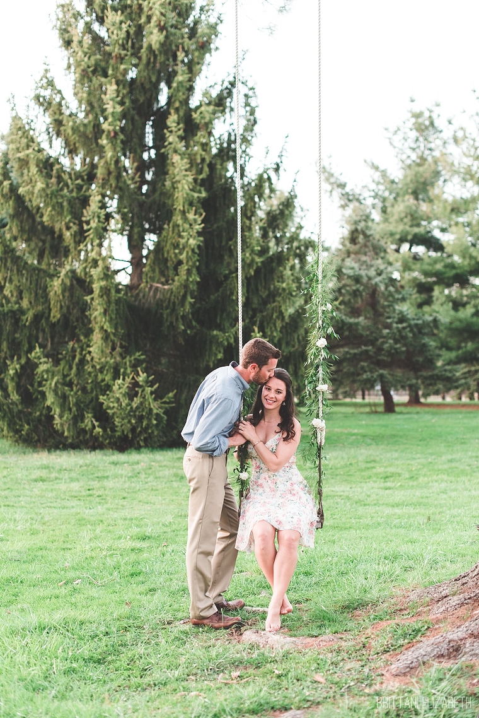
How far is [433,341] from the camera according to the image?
24.2m

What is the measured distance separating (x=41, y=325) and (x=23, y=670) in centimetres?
1026

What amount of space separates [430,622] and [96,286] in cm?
941

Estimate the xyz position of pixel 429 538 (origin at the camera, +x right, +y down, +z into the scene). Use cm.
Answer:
(167, 157, 566)

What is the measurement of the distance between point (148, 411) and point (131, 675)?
9052mm

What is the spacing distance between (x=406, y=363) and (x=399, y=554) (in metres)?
20.2

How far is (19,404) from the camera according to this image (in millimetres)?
12945

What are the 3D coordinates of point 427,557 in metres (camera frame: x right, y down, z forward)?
(1.43, 1.51, 4.93)

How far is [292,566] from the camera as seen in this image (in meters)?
3.76

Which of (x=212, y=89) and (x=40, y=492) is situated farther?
(x=212, y=89)

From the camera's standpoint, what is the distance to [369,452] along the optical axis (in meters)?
12.3

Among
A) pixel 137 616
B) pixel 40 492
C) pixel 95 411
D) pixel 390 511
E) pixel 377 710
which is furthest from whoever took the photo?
pixel 95 411

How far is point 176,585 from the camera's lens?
4.59m

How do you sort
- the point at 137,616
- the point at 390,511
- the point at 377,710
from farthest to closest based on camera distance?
1. the point at 390,511
2. the point at 137,616
3. the point at 377,710

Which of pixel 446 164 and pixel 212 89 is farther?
pixel 446 164

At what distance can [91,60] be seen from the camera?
1241 cm

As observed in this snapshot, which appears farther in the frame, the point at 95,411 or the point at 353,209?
the point at 353,209

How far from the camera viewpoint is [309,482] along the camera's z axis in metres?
4.36

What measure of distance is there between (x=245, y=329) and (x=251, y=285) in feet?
3.04

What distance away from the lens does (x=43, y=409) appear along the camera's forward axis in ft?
42.3

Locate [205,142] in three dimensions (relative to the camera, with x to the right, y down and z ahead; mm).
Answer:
(-653, -4193, 12500)

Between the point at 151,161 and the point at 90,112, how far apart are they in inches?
65.3

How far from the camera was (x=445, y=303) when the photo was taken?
2589 cm
